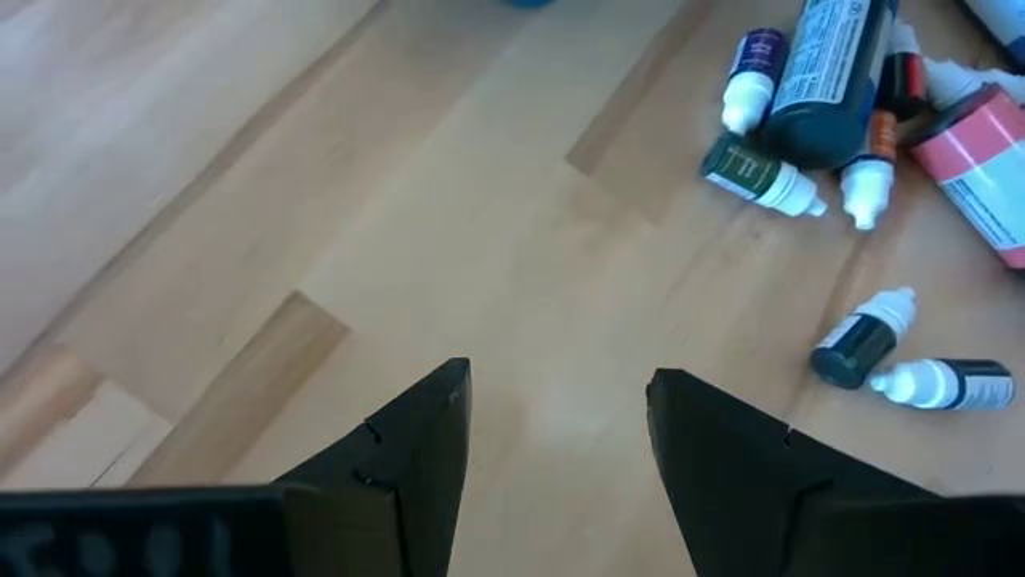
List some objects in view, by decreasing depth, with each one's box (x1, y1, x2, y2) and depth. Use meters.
small dropper bottle: [876, 18, 927, 122], 0.211 m
small dropper bottle: [722, 29, 788, 136], 0.200 m
small dropper bottle: [841, 109, 897, 231], 0.200 m
pink bottle: [910, 83, 1025, 272], 0.198 m
small dropper bottle: [700, 131, 828, 216], 0.191 m
large dark bottle: [764, 0, 897, 168], 0.183 m
small dropper bottle: [870, 359, 1015, 410], 0.182 m
small dropper bottle: [809, 287, 916, 389], 0.179 m

